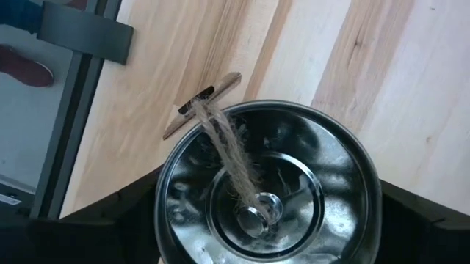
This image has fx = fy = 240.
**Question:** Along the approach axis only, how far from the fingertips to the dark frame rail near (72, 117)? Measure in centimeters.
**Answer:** roughly 6.4 centimeters

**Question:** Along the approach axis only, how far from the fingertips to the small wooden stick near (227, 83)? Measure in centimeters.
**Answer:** roughly 6.8 centimeters

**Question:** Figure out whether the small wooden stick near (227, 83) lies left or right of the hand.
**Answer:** left

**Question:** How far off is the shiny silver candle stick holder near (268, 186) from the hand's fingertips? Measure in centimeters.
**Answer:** roughly 3.4 centimeters

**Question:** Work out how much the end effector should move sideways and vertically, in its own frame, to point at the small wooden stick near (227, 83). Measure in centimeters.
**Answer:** left: 1.6 centimeters, up: 3.0 centimeters

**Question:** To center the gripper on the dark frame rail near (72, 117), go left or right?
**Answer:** left

